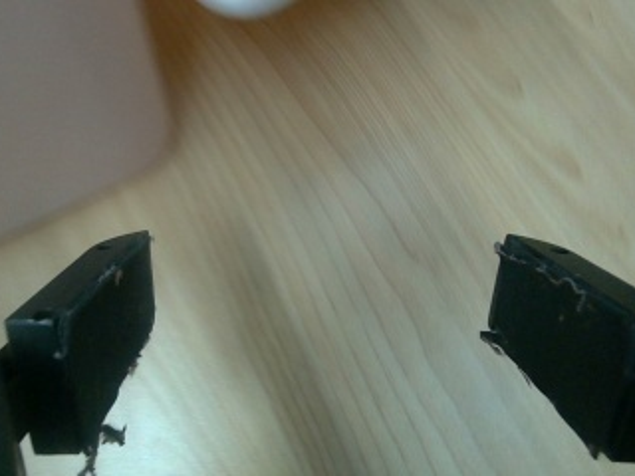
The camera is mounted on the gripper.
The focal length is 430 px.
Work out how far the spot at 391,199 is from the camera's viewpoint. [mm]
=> approximately 201mm
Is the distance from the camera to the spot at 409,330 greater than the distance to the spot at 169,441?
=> yes
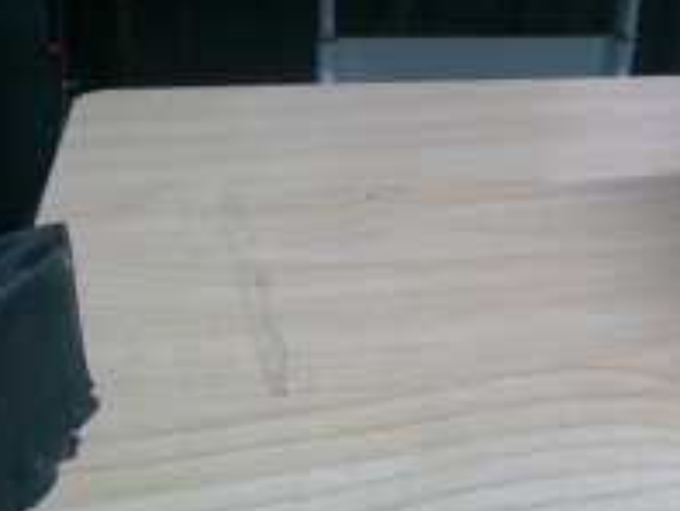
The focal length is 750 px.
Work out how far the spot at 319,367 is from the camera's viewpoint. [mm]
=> approximately 220mm
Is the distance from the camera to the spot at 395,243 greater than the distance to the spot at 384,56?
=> no
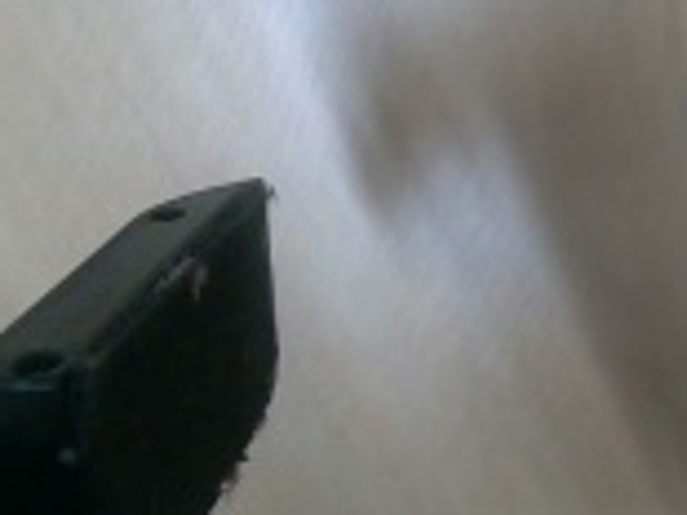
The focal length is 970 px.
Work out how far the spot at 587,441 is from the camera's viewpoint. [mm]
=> approximately 132mm
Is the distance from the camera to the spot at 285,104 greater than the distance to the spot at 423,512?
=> no
